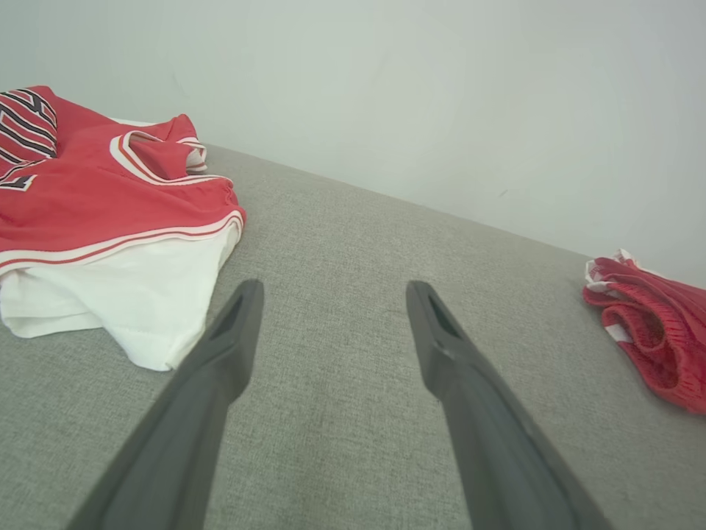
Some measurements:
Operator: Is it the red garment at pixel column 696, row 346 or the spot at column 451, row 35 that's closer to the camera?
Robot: The red garment at pixel column 696, row 346
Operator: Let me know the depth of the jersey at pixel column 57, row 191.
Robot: 0.238 m
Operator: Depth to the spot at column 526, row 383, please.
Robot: 0.235 m
